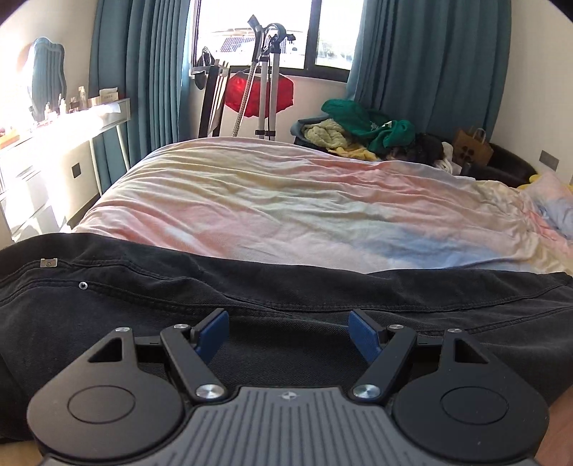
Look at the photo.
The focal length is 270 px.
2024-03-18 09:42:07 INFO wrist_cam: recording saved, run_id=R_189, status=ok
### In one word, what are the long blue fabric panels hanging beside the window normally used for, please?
Shading

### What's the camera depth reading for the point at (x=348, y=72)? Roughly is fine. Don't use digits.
Five feet.

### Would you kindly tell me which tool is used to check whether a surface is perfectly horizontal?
A spirit level

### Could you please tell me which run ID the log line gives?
The run ID in the log line is R_189.

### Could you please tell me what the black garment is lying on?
The black garment is lying on a bed with a pastel, multicoloured sheet.

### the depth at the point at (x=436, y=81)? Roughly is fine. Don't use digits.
Five feet.

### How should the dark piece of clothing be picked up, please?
Pinch a fold of the fabric gently and lift it slowly so that it doesn't snag or drag the sheet along.

